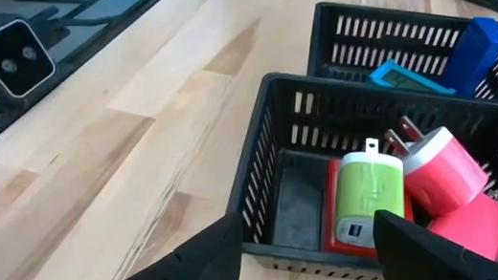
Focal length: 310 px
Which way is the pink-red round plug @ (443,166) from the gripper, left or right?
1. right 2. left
1
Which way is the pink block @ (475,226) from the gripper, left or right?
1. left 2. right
2
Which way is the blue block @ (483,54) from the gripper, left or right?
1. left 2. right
2
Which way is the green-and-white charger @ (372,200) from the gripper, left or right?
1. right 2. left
1
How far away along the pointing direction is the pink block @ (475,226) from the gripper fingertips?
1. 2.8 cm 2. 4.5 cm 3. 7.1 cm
1
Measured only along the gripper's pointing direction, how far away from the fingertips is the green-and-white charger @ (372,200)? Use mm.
19 mm.
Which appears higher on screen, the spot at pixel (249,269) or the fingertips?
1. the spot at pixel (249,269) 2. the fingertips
2
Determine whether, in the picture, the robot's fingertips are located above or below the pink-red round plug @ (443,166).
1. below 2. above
1
